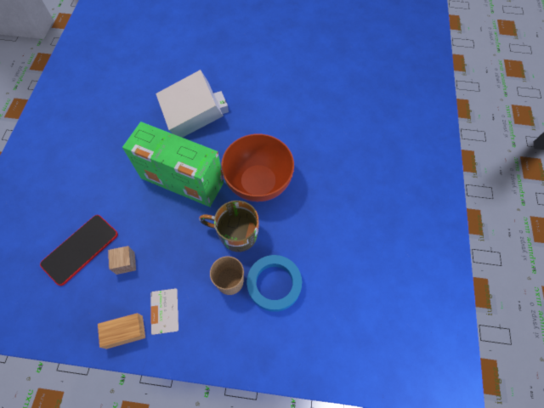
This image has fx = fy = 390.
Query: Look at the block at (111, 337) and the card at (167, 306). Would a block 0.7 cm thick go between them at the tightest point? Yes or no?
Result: yes
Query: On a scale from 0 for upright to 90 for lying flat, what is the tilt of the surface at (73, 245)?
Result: 90°
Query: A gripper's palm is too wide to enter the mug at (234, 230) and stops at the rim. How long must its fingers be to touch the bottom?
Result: 7.1 cm
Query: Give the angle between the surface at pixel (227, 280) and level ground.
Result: 0°
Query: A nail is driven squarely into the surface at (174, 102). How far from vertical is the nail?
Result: 16°
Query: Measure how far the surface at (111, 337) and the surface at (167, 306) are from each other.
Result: 11.5 cm
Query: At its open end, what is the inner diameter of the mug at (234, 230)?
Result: 8.6 cm
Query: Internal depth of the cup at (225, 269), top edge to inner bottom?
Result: 6.8 cm
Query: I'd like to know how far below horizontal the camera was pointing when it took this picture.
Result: 65°
